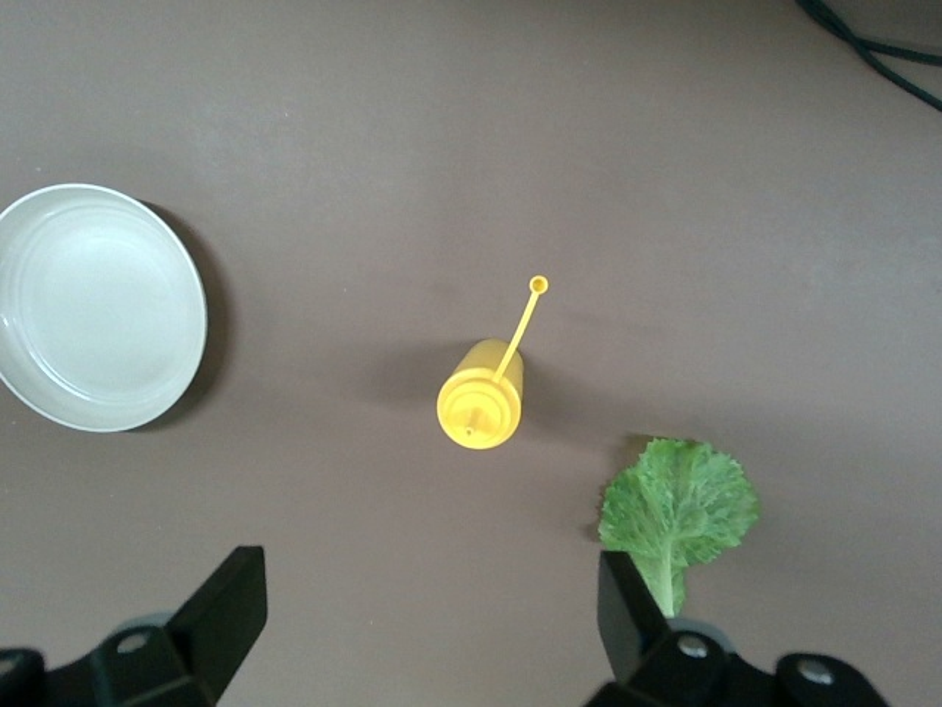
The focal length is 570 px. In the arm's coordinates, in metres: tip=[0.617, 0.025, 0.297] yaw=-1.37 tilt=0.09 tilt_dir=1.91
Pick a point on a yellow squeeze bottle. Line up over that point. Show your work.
Yellow squeeze bottle: pixel (482, 396)
Going straight down, the gripper lands at: (475, 432)
Error right in the image ≈ 0.004 m
Error up in the image ≈ 0.019 m
Image right, in the arm's axes = (cos(yaw), sin(yaw)) = (cos(-1.37), sin(-1.37)) = (0.199, -0.980)
Image up, in the arm's axes = (-sin(yaw), cos(yaw)) = (0.980, 0.199)
Move = error right · image right + error up · image up = 0.004 · (0.199, -0.980) + 0.019 · (0.980, 0.199) = (0.019, 0.000) m
New position = tip + move = (0.617, 0.025) + (0.019, 0.000) = (0.636, 0.025) m
Length of the move = √(0.019² + 0.000²) = 0.019 m
Already lined up (within 0.02 m)? 0.019 < 0.02, so yes
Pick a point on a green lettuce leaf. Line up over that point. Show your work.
Green lettuce leaf: pixel (682, 507)
Going straight down, the gripper lands at: (475, 432)
Error right in the image ≈ 0.151 m
Error up in the image ≈ -0.097 m
Image right, in the arm's axes = (cos(yaw), sin(yaw)) = (cos(-1.37), sin(-1.37)) = (0.199, -0.980)
Image up, in the arm's axes = (-sin(yaw), cos(yaw)) = (0.980, 0.199)
Move = error right · image right + error up · image up = 0.151 · (0.199, -0.980) + (-0.097) · (0.980, 0.199) = (-0.065, -0.167) m
New position = tip + move = (0.617, 0.025) + (-0.065, -0.167) = (0.552, -0.142) m
Length of the move = √((-0.065)² + (-0.167)²) = 0.179 m
Already lined up (within 0.02 m)? 0.179 ≥ 0.02, so no
